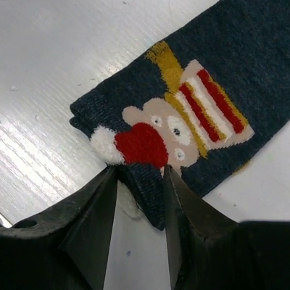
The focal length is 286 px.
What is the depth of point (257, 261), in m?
0.03
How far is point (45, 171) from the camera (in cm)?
15.8
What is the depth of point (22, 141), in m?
0.16
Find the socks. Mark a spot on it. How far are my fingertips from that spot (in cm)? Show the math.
Where the fingertips would meet: at (139, 174), depth ≈ 14.9 cm
Socks: at (274, 53), depth ≈ 16.4 cm
Ahead = object depth - fingertip depth = 16.4 - 14.9 = 1.5 cm
Right of the fingertips ≈ 7.8 cm
Down from the fingertips ≈ -6.8 cm
Straight-line distance = √(ahead² + right² + down²) = √(1.5² + 7.8² + (-6.8)²) = 10.5 cm
